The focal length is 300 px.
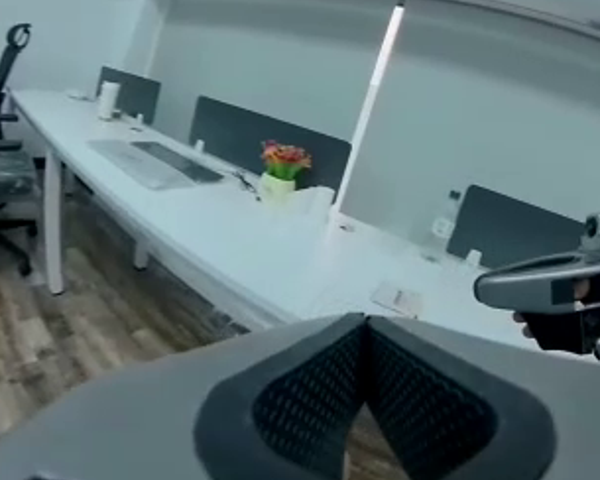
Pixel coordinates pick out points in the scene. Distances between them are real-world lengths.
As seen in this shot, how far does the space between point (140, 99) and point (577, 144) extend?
2110 mm

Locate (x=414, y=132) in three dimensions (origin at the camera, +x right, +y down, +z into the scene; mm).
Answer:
(467, -439, 1111)

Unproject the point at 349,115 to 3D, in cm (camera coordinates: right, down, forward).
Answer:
(21.0, -56.1, 124.6)

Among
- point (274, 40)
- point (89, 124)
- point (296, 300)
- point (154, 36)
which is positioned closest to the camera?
point (296, 300)

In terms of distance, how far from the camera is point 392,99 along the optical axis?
1125mm

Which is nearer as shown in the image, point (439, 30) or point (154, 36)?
point (439, 30)

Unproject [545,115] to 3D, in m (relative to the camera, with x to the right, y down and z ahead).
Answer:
(0.928, -0.444, 0.816)

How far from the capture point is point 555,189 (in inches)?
34.13

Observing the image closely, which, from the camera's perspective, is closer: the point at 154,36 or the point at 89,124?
the point at 89,124

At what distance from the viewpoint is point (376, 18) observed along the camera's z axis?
107.1 centimetres

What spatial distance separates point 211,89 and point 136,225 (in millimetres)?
1287

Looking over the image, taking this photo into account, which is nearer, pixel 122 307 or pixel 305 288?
pixel 305 288

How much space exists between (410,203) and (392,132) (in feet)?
1.040

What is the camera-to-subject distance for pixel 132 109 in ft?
5.006

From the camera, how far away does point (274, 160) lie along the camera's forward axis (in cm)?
93.4

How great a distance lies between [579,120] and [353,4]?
45.03 inches

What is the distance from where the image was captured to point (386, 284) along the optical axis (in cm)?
63.0

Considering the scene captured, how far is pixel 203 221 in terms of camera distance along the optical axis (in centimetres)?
72.0

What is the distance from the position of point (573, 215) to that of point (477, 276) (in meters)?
0.555

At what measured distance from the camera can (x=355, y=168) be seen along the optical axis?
1285 mm

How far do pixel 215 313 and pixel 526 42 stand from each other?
191.2 cm

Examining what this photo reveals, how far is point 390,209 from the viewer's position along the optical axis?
124.1 centimetres

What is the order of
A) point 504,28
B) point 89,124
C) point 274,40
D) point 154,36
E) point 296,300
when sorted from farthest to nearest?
point 154,36, point 274,40, point 89,124, point 504,28, point 296,300
